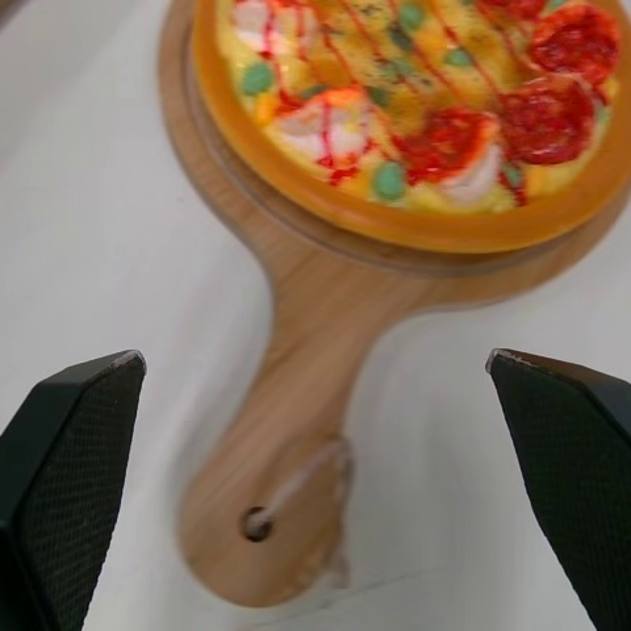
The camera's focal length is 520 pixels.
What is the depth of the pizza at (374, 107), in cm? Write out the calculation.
Real span ≈ 13.4 cm
Edge pixels: (243, 107), (611, 107)
Apparent span = 611 - 243 = 368 px
Depth = focal length · real span / apparent span = 520 · 13.4 / 368 = 18.9 cm
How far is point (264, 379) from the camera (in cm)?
16.1
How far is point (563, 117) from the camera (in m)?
0.179
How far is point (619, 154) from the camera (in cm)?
18.3
